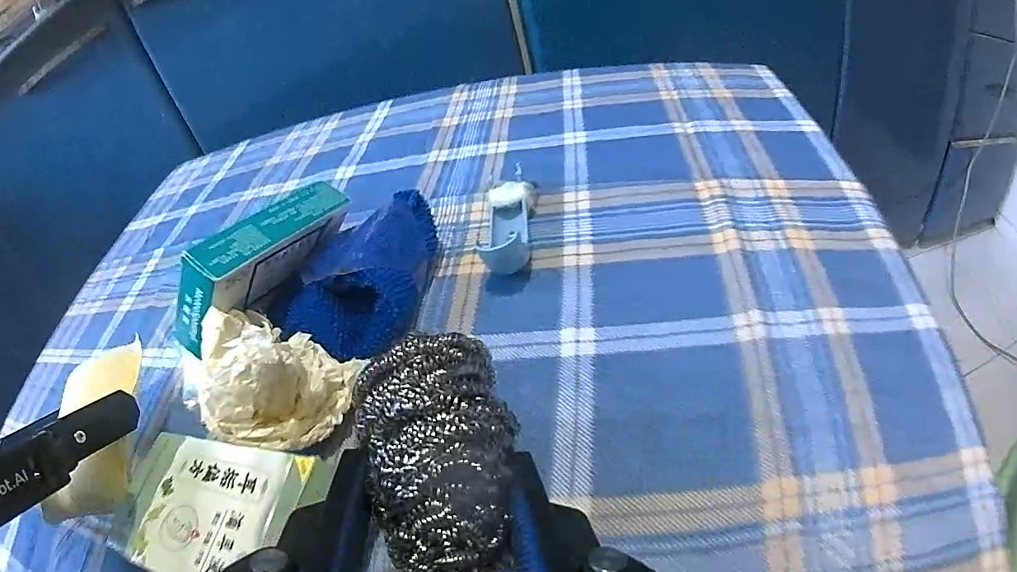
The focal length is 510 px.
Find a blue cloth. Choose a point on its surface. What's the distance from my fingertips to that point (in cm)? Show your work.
Where the fingertips would meet: pixel (442, 475), depth ≈ 12.9 cm
Blue cloth: pixel (363, 279), depth ≈ 19.9 cm
Ahead = object depth - fingertip depth = 19.9 - 12.9 = 7.0 cm
Right of the fingertips ≈ -3.1 cm
Down from the fingertips ≈ -5.9 cm
Distance = √(ahead² + right² + down²) = √(7.0² + (-3.1)² + (-5.9)²) = 9.7 cm
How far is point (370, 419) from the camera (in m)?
0.117
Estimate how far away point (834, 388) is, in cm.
13.6
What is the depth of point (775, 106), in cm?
24.9
